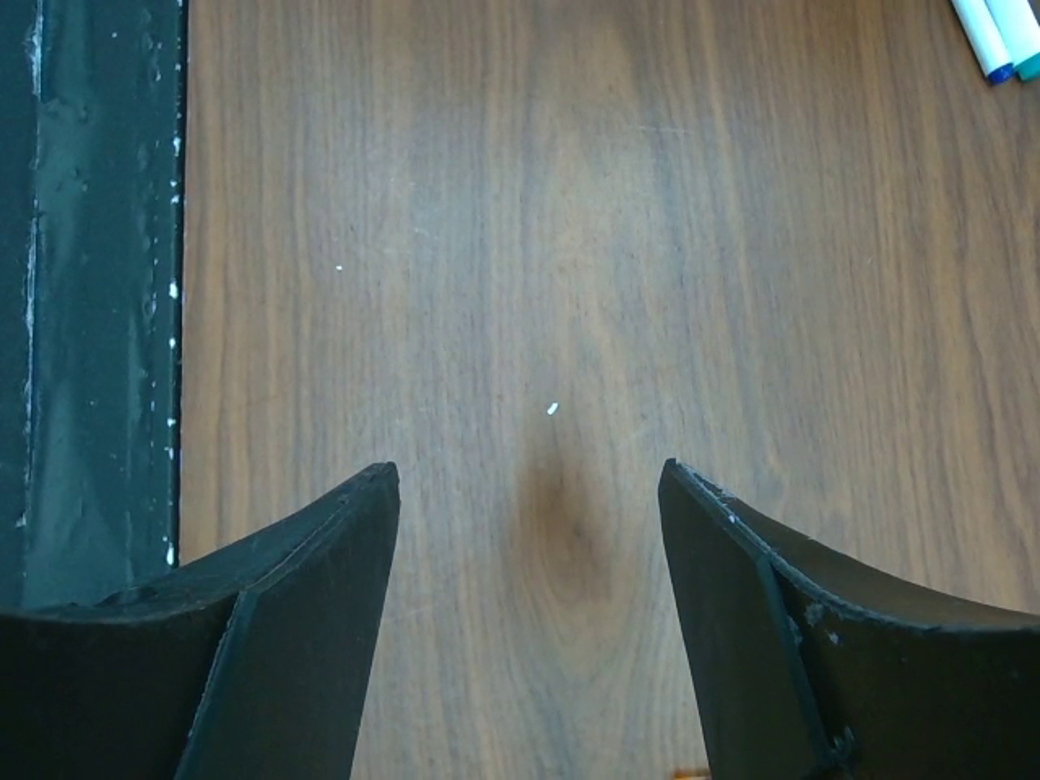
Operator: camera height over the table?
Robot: 27.0 centimeters
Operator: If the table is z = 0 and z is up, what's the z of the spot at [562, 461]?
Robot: 0.0 centimeters
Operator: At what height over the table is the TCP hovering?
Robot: 12.0 centimeters
